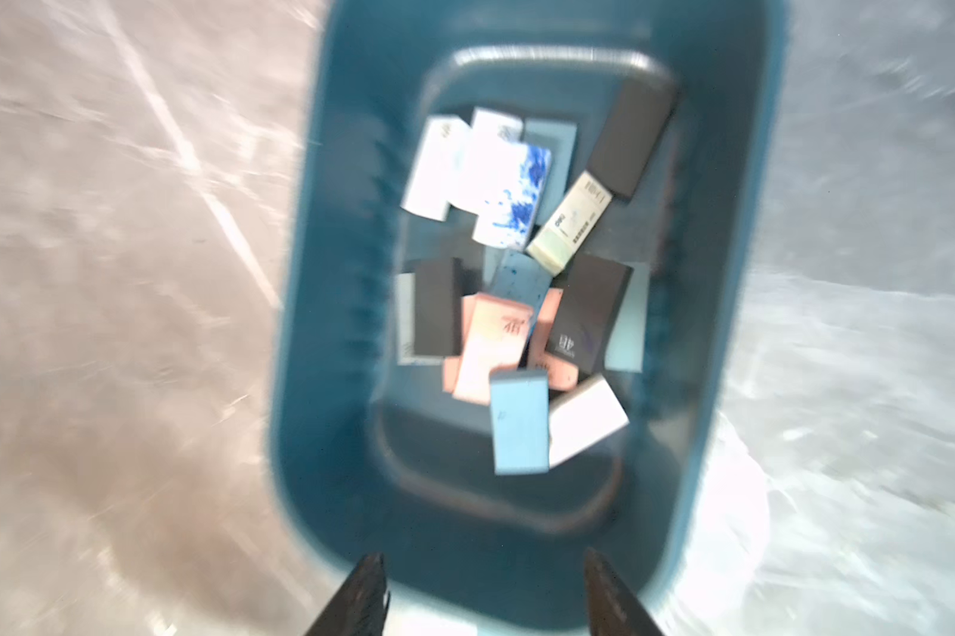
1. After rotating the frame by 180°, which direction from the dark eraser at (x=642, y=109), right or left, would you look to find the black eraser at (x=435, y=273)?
right
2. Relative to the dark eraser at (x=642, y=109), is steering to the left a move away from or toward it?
away from
